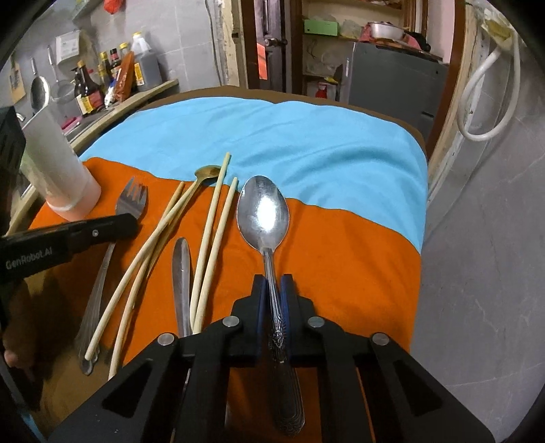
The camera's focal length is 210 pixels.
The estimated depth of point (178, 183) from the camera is 7.2 inches.
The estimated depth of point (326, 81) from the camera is 49.7 inches.
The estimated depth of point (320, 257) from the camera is 5.1 inches.
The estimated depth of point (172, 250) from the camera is 5.4 inches.
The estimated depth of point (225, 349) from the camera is 2.6 inches.
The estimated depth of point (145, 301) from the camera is 4.4 inches.
